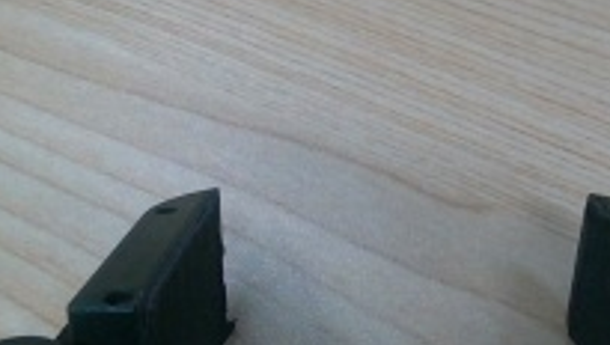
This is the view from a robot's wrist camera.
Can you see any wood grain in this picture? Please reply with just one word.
Yes
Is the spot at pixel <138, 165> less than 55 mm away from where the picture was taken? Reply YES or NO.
NO
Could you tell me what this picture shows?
It shows a pale surface with a wood-grain pattern, with two dark gripper fingers reaching in at the lower left and lower right.
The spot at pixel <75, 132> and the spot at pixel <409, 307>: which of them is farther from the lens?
The spot at pixel <75, 132> is further.
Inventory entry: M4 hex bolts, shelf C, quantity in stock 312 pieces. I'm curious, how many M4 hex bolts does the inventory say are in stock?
The inventory lists 312 pieces in stock.
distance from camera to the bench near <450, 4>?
Around 146 mm.
